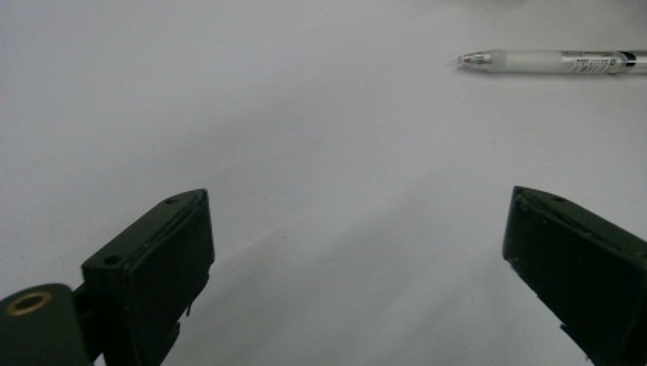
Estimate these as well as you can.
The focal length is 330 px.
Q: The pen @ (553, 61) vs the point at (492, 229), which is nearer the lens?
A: point at (492, 229)
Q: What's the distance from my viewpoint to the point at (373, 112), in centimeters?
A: 16.3
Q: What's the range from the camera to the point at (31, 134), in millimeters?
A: 145
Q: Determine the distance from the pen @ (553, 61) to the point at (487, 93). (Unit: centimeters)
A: 4.4
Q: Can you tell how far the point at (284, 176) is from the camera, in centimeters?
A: 14.2
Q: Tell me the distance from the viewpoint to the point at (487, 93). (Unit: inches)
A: 6.8
